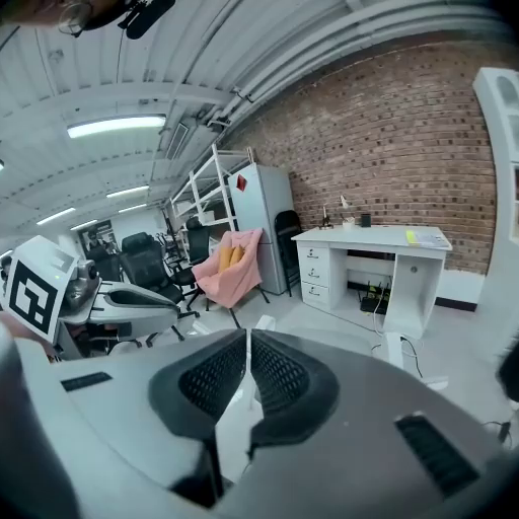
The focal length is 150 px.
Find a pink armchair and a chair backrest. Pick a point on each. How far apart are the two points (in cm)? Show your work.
Pink armchair: at (225, 287), depth ≈ 136.6 cm
Chair backrest: at (286, 222), depth ≈ 170.2 cm
Offset in the image plane ≈ 92.3 cm
Depth offset = 170.2 - 136.6 = 33.6 cm
Distance = sqrt(offset in the image plane^2 + depth offset^2) = sqrt(92.3^2 + 33.6^2) = 98.2 cm
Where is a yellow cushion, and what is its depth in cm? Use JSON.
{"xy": [225, 251], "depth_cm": 178.3}
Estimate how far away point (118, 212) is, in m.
4.461
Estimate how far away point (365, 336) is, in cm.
98.2
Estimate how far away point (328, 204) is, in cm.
157.5
